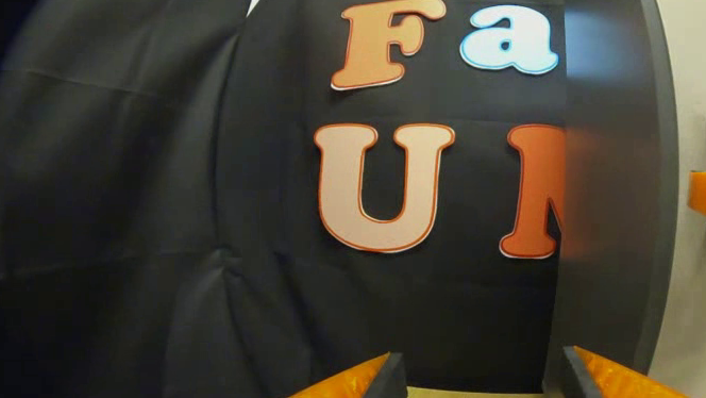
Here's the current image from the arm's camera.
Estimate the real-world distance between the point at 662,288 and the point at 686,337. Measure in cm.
My estimate is 6 cm.
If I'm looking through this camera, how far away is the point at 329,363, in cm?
The depth is 81 cm.
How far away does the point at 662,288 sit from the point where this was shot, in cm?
Maybe 16 cm.
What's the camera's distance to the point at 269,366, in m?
I'd estimate 0.88 m.
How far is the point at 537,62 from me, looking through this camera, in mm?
600 mm, roughly.
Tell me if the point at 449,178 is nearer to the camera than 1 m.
yes
